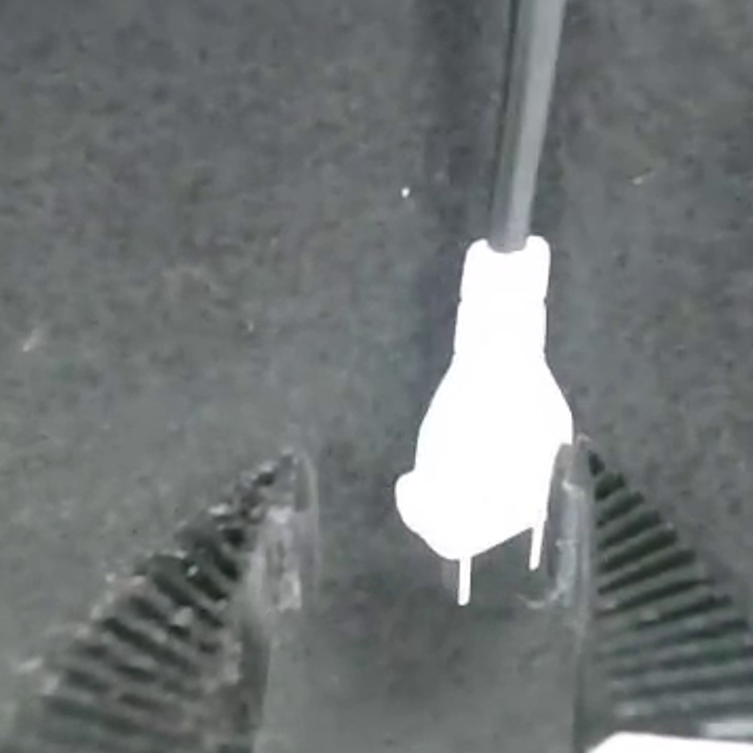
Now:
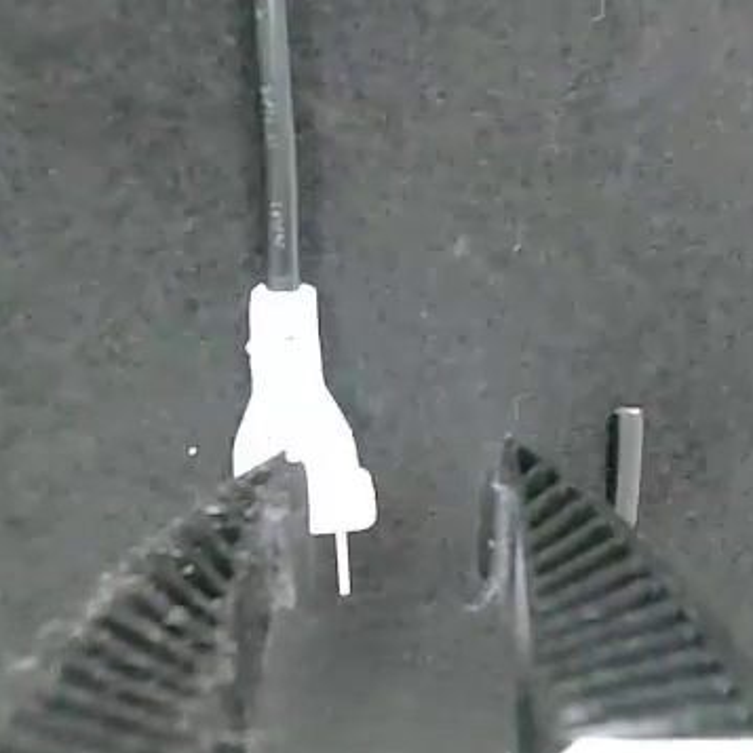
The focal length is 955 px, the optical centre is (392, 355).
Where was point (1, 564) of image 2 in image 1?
[390, 564]
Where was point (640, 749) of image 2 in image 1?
on the gripper
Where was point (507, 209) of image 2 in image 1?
out of view
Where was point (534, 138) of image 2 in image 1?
out of view
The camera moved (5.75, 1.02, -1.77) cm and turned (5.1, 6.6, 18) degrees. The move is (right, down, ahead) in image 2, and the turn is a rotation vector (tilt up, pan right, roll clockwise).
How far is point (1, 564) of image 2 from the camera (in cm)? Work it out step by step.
Same point in image 1: (390, 564)
Lens distortion: small
With the camera's turn undone = (390, 564) rotated by (-5.1, -6.6, -18) degrees = (360, 662)
Disparity in x = 360 − 1 = 359 px
Pixels from centre = 360 − 392 = -32 px
Depth = (focal length × move right − pixels from centre × move ahead) / disparity = (955 × 5.75 − (-32) × (-1.77)) / 359 = (5491.25 − 56.64) / 359 = 5434.61 / 359 = 15.1 cm
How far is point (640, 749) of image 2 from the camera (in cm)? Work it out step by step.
Same point in image 1: it moves with the camera, so can't triangulate
Estimated depth ≈ 7.9 cm
